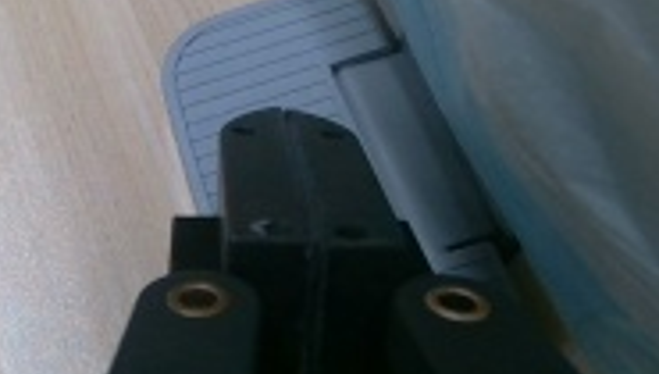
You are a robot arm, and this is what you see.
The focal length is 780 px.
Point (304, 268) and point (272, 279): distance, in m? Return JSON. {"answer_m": 0.003}
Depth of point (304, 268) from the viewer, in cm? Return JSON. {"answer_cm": 7.5}
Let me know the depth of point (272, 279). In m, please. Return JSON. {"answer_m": 0.076}
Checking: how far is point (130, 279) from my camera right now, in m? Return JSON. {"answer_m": 0.119}
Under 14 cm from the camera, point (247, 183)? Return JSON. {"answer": true}
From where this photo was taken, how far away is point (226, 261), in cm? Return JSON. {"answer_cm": 7.7}
